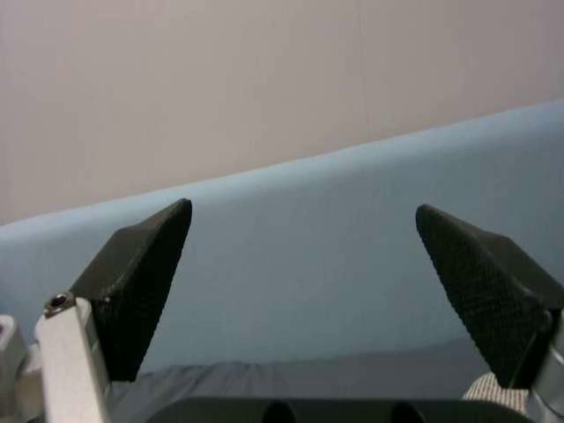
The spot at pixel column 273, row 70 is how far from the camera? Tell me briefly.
It's 0.750m away.

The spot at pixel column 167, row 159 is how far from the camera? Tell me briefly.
It's 0.820m away.

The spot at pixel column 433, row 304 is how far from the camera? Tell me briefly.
It's 0.693m away.

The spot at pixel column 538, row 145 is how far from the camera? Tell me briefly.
It's 0.607m away.

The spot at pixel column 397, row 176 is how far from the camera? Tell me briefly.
It's 0.651m away.

